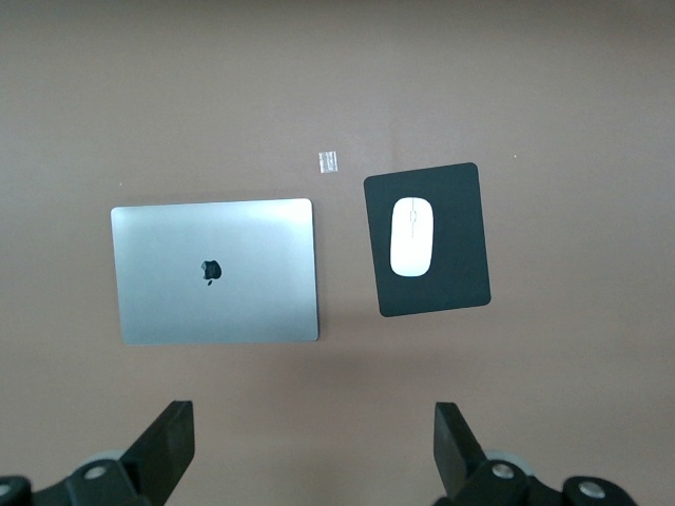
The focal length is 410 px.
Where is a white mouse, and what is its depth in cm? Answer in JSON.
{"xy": [413, 215], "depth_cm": 59.0}
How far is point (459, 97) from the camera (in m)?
0.571
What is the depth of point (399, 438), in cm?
62.3
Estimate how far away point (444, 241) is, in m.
0.591
